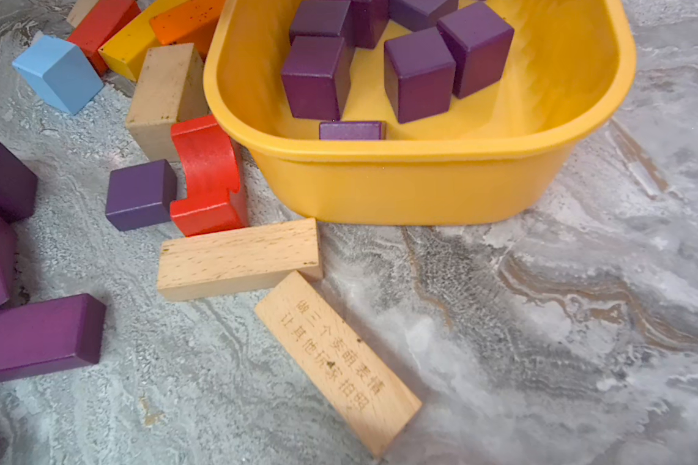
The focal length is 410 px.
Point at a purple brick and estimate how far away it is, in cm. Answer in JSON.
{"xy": [37, 339], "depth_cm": 18.2}
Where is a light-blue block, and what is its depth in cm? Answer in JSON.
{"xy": [57, 69], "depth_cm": 25.1}
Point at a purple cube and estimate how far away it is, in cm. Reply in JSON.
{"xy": [419, 64], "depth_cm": 20.5}
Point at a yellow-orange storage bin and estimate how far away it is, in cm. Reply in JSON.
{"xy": [465, 166], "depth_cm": 14.8}
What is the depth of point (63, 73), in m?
0.26
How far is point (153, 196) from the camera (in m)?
0.21
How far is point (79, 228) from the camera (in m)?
0.23
